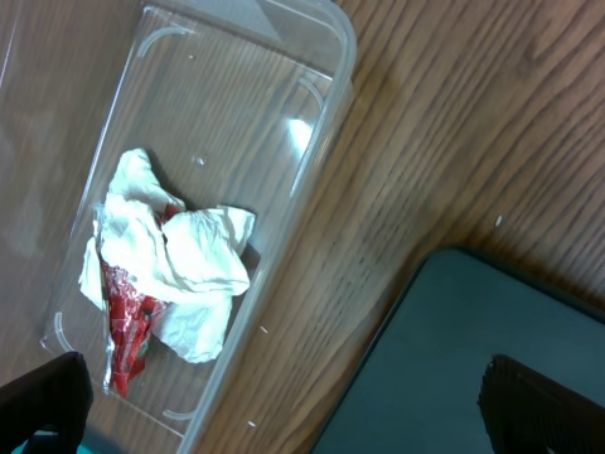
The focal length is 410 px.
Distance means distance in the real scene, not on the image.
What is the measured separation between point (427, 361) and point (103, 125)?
28.2 cm

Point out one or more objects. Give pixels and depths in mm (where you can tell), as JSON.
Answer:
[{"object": "black tray", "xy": [439, 347], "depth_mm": 262}, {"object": "crumpled napkin", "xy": [180, 270], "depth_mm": 260}, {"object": "clear tub", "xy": [319, 115]}]

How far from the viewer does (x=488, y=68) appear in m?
0.24

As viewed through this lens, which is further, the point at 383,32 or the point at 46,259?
the point at 46,259

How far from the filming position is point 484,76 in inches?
9.48

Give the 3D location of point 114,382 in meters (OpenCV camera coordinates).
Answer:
(-0.130, 0.108, 0.276)

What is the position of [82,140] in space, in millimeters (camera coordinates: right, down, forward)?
(-162, -63, 291)

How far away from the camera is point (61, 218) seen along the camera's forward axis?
310 millimetres

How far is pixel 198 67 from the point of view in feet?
0.91

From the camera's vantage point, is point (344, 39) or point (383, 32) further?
point (383, 32)

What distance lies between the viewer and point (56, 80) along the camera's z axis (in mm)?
246

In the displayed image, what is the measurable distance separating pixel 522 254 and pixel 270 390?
0.632 ft

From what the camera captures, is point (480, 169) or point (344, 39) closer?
point (344, 39)

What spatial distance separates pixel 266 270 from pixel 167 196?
0.09 meters

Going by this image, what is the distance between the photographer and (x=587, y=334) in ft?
0.80

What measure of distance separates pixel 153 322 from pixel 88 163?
0.431 feet

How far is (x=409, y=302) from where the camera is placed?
26.3 cm

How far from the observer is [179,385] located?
315 millimetres
